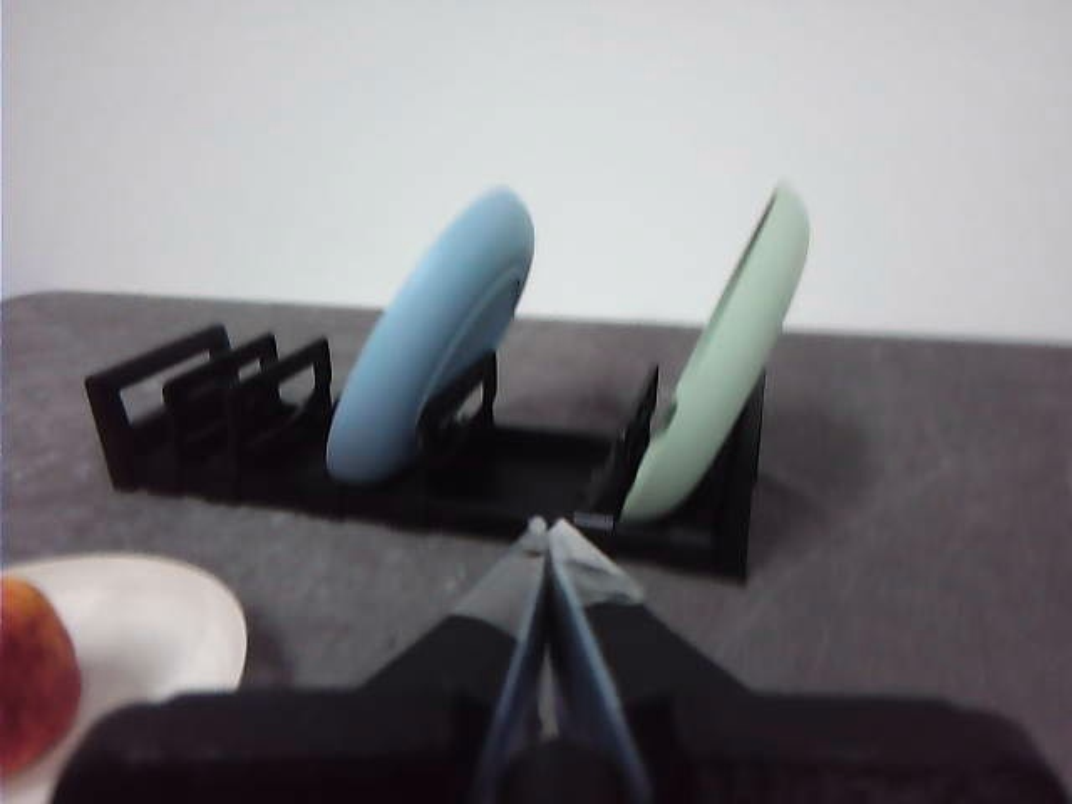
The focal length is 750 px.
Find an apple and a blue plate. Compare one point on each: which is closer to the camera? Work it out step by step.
Apple: pixel (34, 679), depth ≈ 27.4 cm
Blue plate: pixel (427, 344), depth ≈ 37.1 cm
Compare the depths: 27.4 < 37.1
Closer to the camera: apple
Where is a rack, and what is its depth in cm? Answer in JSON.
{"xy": [421, 454], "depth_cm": 43.4}
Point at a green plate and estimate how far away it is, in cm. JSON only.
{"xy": [721, 359], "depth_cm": 33.5}
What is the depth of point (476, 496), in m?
0.464
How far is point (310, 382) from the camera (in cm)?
61.1
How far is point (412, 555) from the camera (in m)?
0.417
